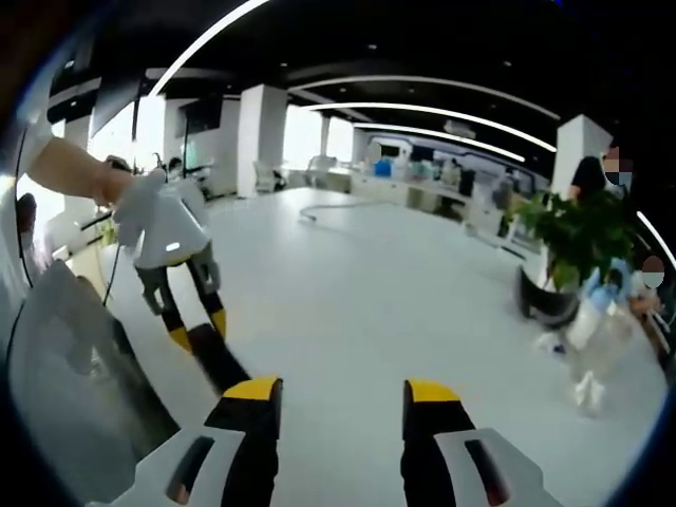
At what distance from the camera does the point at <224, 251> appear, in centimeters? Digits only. 47.2
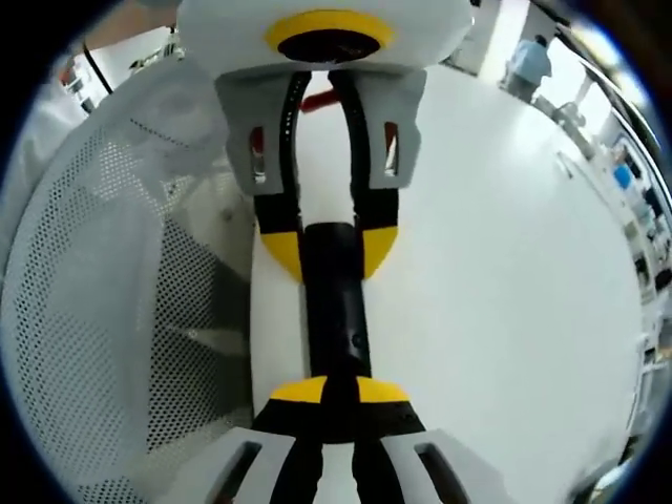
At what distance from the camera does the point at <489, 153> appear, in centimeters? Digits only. 24.0
